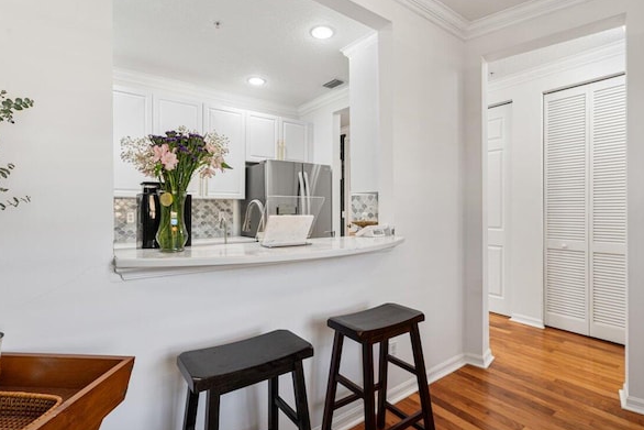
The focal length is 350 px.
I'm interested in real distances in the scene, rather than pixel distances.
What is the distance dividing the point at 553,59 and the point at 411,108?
2055mm

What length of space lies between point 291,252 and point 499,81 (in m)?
3.51

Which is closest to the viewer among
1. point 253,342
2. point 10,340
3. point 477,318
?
point 10,340

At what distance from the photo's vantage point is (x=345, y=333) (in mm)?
1576

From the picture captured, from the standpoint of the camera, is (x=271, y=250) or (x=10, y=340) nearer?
(x=10, y=340)

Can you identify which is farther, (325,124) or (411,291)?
(325,124)

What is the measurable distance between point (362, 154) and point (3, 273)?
6.62ft

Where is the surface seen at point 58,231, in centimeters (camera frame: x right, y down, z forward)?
(-85, 5, 112)

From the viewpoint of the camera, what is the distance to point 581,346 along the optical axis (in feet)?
9.89

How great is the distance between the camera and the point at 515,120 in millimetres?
3671

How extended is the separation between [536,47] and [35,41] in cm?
289

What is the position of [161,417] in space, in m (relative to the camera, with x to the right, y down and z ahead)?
(-0.62, 0.78, 1.32)

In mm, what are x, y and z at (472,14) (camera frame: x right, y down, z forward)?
(1092, -1456, 2541)

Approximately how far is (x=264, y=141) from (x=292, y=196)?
2.57ft

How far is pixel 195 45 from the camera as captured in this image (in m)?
2.85

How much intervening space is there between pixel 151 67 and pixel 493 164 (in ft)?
12.1

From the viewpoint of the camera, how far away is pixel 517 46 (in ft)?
8.25

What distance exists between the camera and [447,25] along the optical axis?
2571 millimetres

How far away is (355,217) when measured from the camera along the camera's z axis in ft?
8.15

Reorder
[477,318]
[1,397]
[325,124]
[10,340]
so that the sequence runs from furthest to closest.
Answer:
[325,124], [477,318], [10,340], [1,397]

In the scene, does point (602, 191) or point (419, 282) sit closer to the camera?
point (419, 282)

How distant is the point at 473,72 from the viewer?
2.71 m

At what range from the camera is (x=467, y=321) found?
107 inches
